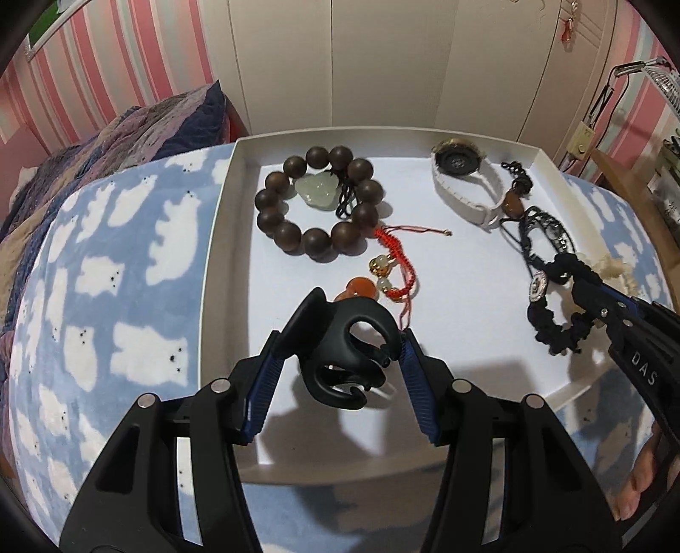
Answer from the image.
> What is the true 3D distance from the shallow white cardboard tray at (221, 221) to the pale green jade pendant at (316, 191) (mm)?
75 millimetres
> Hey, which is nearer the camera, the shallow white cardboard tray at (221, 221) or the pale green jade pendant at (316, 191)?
the shallow white cardboard tray
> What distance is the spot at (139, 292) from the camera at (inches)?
6.1 inches
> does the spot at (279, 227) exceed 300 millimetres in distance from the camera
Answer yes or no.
no
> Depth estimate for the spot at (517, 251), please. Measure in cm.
18.2 centimetres
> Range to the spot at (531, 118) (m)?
0.740 metres
